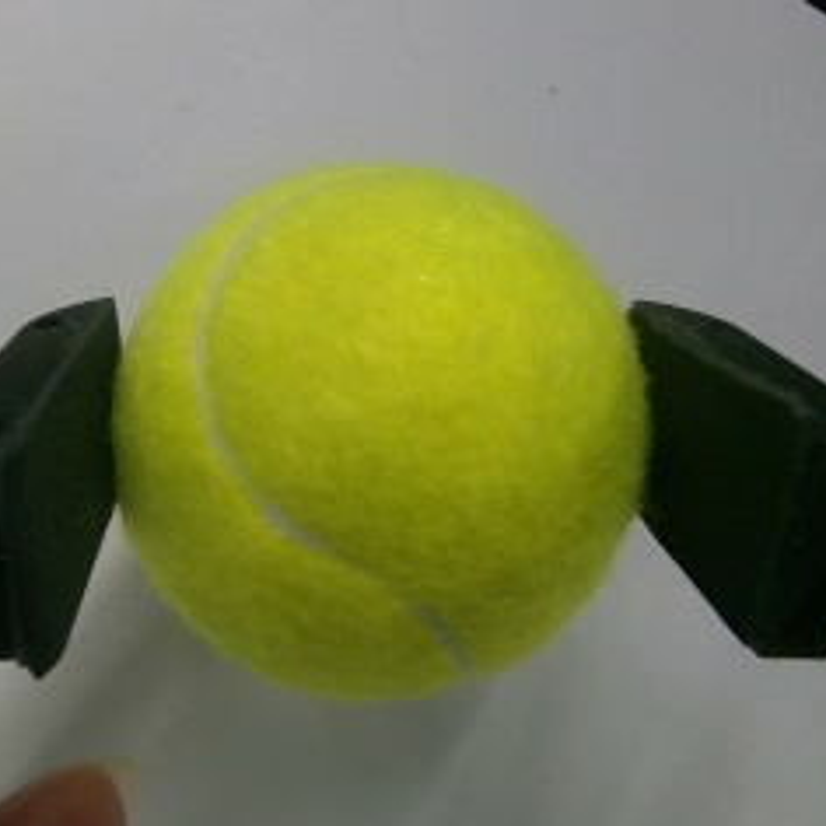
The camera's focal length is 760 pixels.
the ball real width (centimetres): 7
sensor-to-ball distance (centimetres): 8
